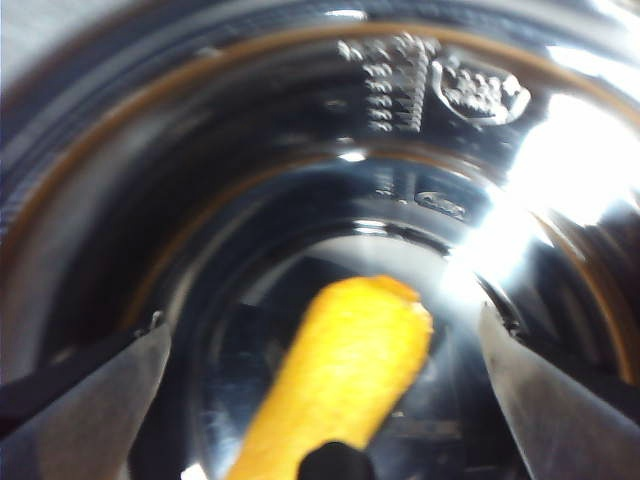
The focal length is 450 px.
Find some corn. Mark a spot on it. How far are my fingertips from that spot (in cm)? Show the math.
Where the fingertips would meet: at (327, 325), depth: about 13.4 cm
Corn: at (341, 380), depth: about 13.6 cm
Ahead = object depth - fingertip depth = 13.6 - 13.4 = 0.2 cm
Right of the fingertips: about 0.4 cm
Down from the fingertips: about 1.7 cm
Total distance = sqrt(ahead^2 + right^2 + down^2) = sqrt(0.2^2 + 0.4^2 + 1.7^2) = 1.8 cm
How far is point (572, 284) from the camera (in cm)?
15.8
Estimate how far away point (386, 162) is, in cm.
17.6
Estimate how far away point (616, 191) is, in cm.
13.0
